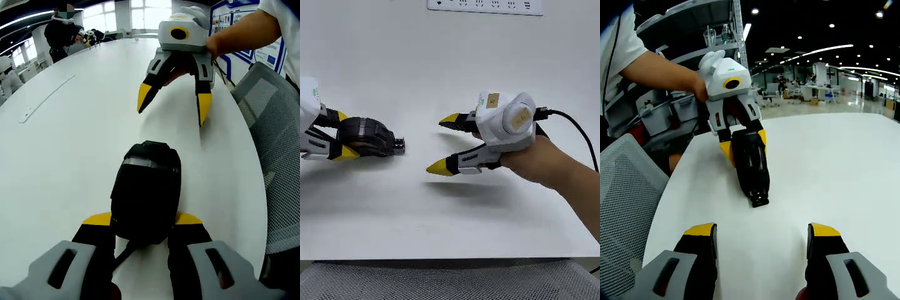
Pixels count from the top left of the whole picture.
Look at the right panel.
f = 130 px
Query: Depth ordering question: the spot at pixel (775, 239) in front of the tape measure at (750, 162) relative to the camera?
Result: Yes.
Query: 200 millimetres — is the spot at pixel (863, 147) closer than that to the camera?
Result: No.
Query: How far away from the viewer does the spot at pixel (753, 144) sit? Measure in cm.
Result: Approximately 18.7 centimetres.
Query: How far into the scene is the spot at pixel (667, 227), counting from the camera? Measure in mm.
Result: Approximately 161 millimetres.
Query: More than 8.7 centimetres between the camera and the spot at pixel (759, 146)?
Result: Yes.
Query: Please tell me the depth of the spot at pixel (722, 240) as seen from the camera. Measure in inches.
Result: Approximately 5.6 inches.
